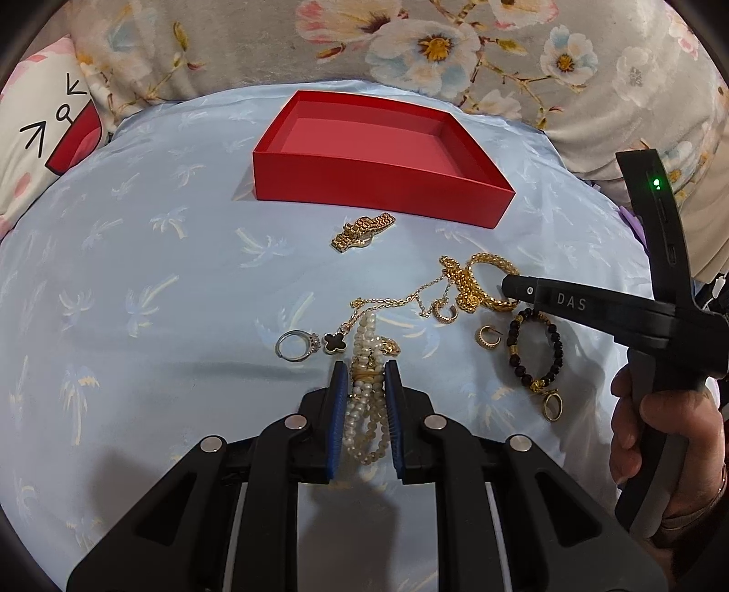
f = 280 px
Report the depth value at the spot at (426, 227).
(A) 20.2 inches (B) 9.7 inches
B
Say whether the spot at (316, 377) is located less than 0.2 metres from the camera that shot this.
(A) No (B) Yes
B
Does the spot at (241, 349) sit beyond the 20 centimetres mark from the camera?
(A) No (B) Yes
A
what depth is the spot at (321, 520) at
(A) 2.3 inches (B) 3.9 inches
B
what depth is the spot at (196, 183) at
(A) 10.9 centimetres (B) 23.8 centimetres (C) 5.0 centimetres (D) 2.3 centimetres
B
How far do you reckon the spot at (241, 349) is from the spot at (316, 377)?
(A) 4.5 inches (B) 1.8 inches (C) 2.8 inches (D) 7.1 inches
B
